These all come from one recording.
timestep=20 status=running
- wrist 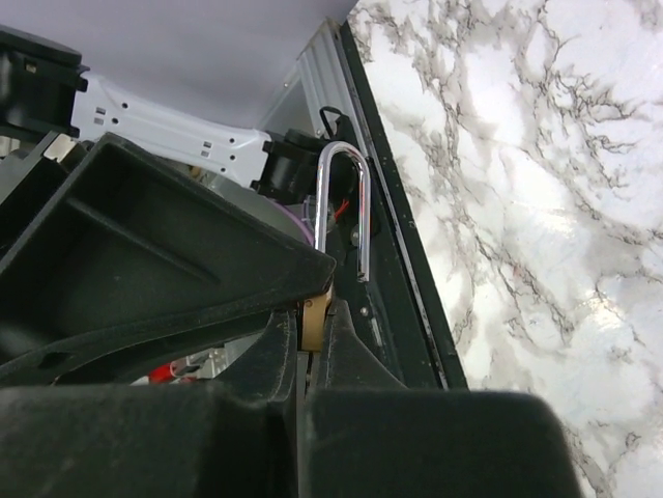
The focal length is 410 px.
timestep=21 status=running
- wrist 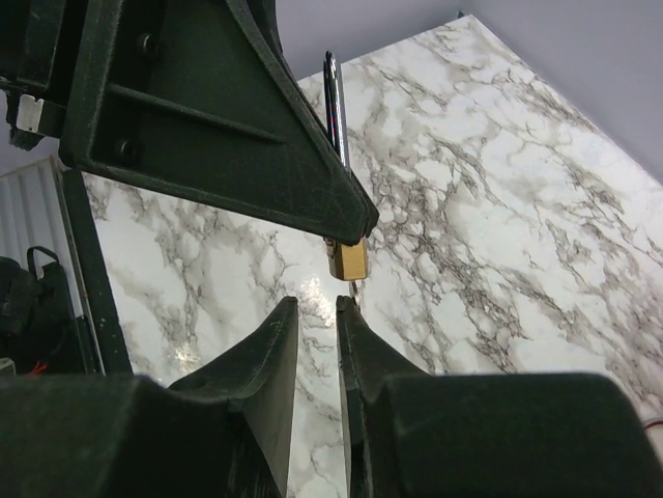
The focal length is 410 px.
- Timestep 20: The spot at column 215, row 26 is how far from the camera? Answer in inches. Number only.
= 25.2
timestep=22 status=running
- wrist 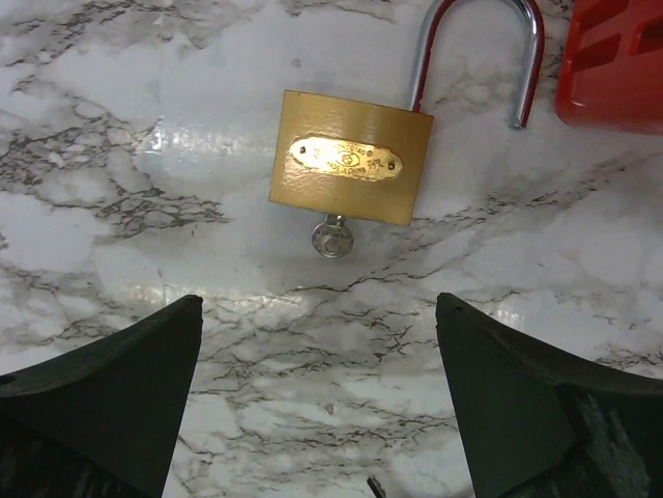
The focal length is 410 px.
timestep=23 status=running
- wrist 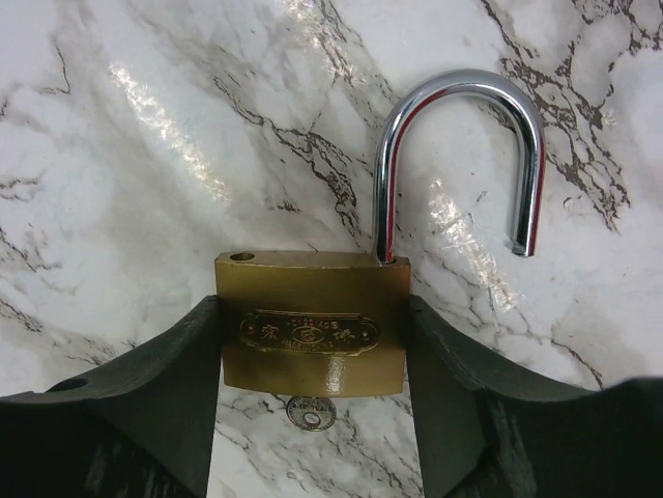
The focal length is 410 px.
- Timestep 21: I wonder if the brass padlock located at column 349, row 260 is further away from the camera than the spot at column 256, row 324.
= No
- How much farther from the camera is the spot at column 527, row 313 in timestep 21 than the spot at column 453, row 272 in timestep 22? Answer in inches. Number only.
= 10.4
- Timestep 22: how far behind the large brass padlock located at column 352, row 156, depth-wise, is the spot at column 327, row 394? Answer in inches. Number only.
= 1.9
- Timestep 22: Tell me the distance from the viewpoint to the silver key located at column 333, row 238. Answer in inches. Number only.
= 8.0
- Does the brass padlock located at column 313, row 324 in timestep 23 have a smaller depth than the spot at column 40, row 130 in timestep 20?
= Yes
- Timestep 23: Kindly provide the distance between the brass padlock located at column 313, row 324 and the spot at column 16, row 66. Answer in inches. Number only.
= 5.2
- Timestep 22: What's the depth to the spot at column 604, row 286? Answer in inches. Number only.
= 8.0
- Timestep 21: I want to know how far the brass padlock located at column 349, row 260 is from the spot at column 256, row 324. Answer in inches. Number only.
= 14.9
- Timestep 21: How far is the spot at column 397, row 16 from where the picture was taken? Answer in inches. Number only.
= 27.6
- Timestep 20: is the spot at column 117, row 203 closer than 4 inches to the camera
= No
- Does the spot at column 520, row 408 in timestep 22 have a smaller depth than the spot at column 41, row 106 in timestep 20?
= Yes
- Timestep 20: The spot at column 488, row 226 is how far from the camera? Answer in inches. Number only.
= 16.1
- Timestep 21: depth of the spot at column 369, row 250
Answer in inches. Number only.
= 20.4
